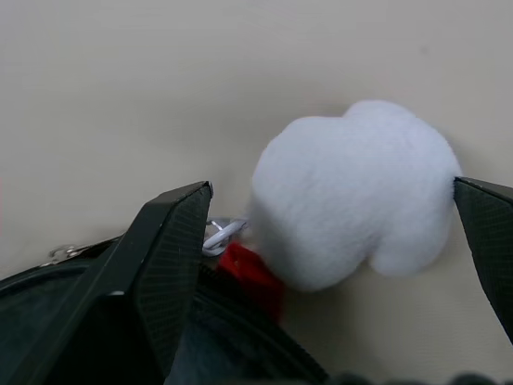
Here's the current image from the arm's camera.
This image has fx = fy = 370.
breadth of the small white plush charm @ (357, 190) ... 0.04 m
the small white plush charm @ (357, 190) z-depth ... 0.09 m
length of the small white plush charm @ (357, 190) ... 0.06 m
